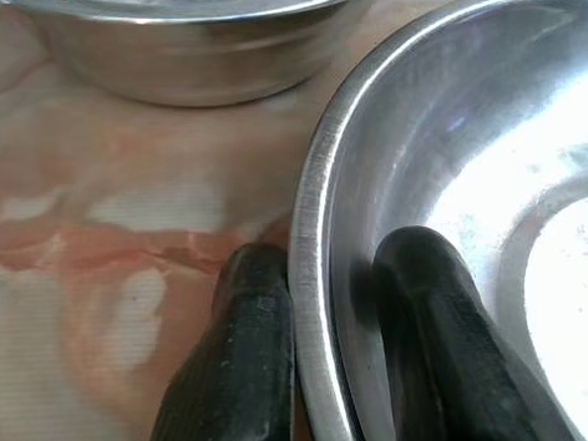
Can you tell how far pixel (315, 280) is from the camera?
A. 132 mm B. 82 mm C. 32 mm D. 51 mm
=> B
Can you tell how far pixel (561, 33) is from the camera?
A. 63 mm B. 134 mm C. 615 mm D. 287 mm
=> B
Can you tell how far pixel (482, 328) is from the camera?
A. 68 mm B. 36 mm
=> A
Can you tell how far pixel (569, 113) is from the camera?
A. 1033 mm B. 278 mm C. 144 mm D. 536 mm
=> C
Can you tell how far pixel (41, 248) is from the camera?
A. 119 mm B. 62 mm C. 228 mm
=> A
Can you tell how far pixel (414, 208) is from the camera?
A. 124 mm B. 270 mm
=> A
